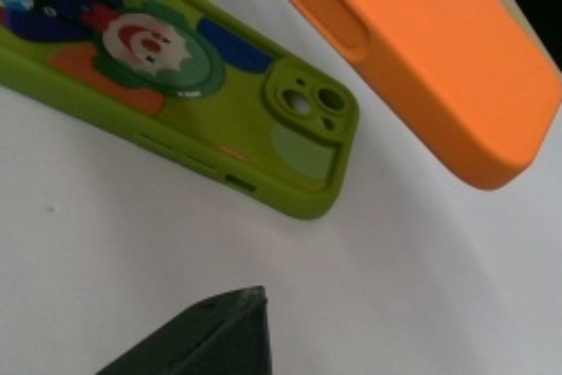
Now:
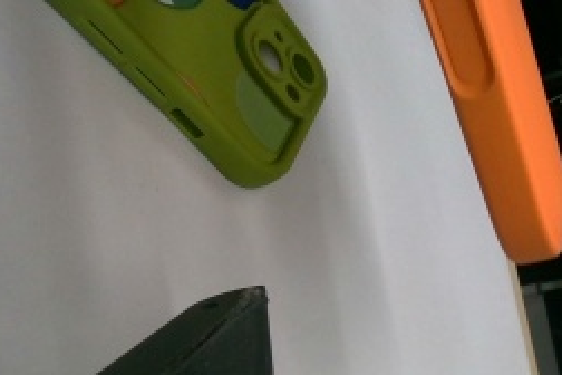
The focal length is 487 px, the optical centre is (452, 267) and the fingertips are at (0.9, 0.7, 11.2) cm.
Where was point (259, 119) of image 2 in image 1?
[301, 157]
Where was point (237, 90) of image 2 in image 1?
[274, 140]
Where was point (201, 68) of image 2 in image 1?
[238, 135]
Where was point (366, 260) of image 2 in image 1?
[455, 246]
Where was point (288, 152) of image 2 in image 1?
[336, 175]
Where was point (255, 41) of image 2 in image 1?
[278, 94]
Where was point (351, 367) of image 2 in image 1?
[470, 348]
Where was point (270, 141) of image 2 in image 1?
[317, 172]
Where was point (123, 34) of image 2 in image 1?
[167, 134]
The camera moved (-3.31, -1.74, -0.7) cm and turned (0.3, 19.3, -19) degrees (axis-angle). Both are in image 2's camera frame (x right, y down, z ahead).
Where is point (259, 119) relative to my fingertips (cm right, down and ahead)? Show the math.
In image 1: (301, 157)
Lens distortion: small
With the camera's turn undone = (301, 157) rotated by (-0.3, -19.3, 19) degrees = (151, 61)
Disparity in x = 151 - 259 = -108 px
Pixels from centre = 151 - 452 = -301 px
Depth = (focal length * move right - pixels from centre * move ahead) / disparity = (487 * (-3.31) - (-301) * (-0.7)) / (-108) = (-1611.97 - 210.7) / (-108) = -1822.67 / (-108) = 16.9 cm
Right of the camera = (x - centre x) * depth / focal length = (259 - 452) * 16.9 / 487 = -6.7 cm
Down from the camera = (y - centre y) * depth / focal length = (119 - 267) * 16.9 / 487 = -5.1 cm
Offset = (right, down, depth) - fingertips = (-6.7, -5.1, 16.9) - (0.9, 0.7, 11.2) = (-7.6, -5.8, 5.7) cm
Between the fingers? no
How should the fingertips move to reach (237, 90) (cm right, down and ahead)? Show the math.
In image 1: (274, 140)
Lens distortion: small
With the camera's turn undone = (274, 140) rotated by (-0.3, -19.3, 19) degrees = (124, 28)
Disparity in x = 124 - 237 = -113 px
Pixels from centre = 124 - 452 = -328 px
Depth = (focal length * move right - pixels from centre * move ahead) / disparity = (487 * (-3.31) - (-328) * (-0.7)) / (-113) = (-1611.97 - 229.6) / (-113) = -1841.57 / (-113) = 16.3 cm
Right of the camera = (x - centre x) * depth / focal length = (237 - 452) * 16.3 / 487 = -7.2 cm
Down from the camera = (y - centre y) * depth / focal length = (90 - 267) * 16.3 / 487 = -5.9 cm
Offset = (right, down, depth) - fingertips = (-7.2, -5.9, 16.3) - (0.9, 0.7, 11.2) = (-8.1, -6.6, 5.1) cm
Between the fingers? no
